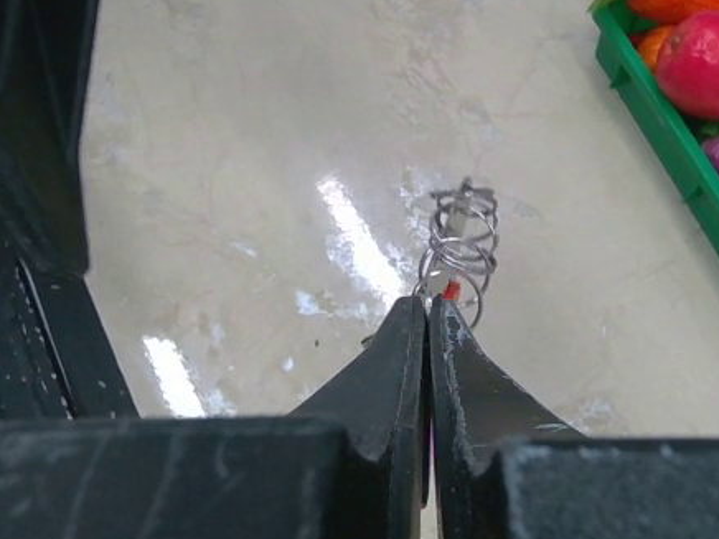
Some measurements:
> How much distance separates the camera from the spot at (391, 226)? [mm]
About 525 millimetres.
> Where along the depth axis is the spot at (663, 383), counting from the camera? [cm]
45.9 centimetres.
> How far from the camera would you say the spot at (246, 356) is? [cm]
That's 49.6 centimetres.
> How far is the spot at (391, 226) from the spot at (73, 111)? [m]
Just about 0.387 metres.
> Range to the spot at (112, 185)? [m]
Approximately 0.561 metres.
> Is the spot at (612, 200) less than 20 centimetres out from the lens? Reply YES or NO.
NO
